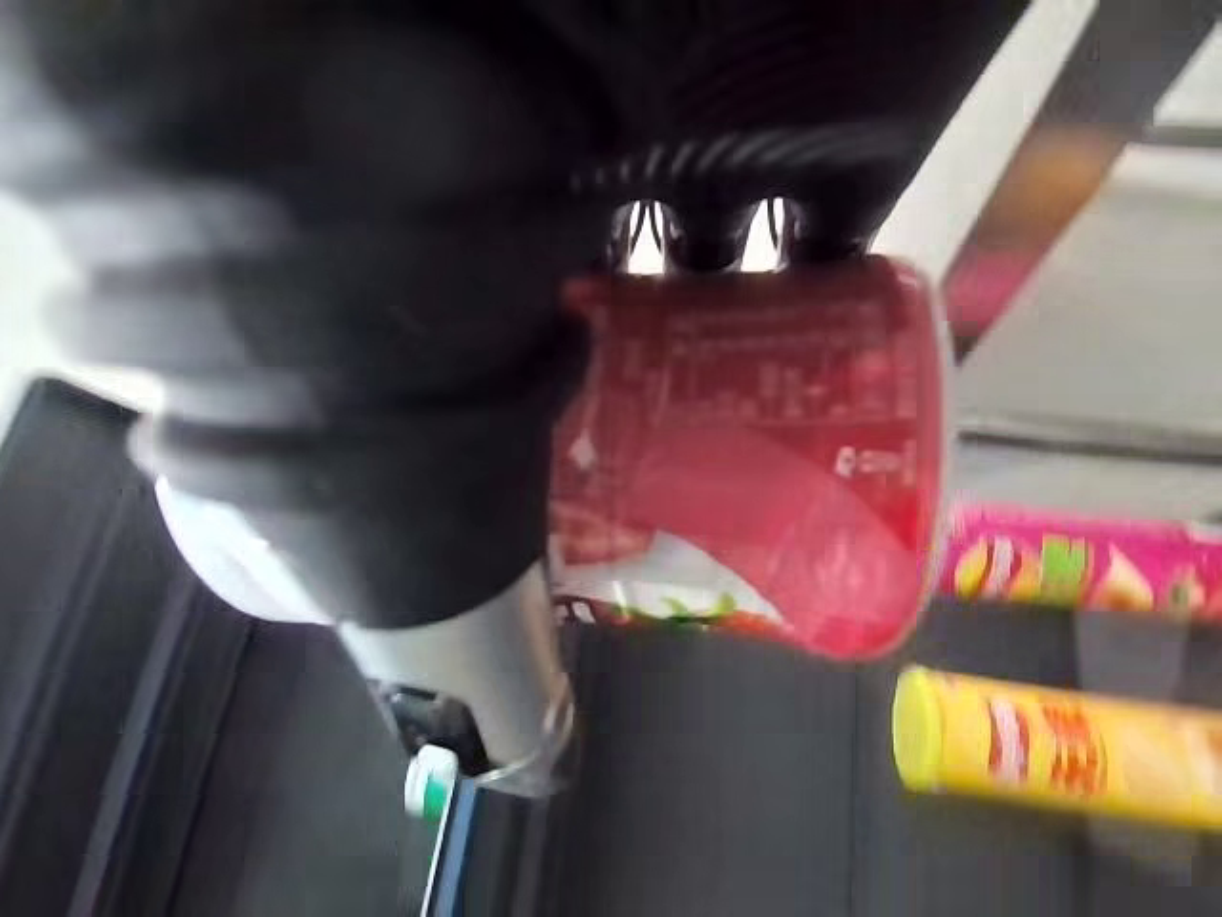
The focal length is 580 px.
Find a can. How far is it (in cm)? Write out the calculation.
Location: (978, 736)
Edge pixels: (1051, 807), (1067, 692)
Span in the image = sqrt((1067 - 1051)^2 + (807 - 692)^2) = 116 px
Real span: about 6.9 cm
Distance = focal length * real span / span in the image = 580 * 6.9 / 116 = 34.5 cm
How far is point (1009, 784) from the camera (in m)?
0.333
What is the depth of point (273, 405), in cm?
5.2
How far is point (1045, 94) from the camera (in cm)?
17.3
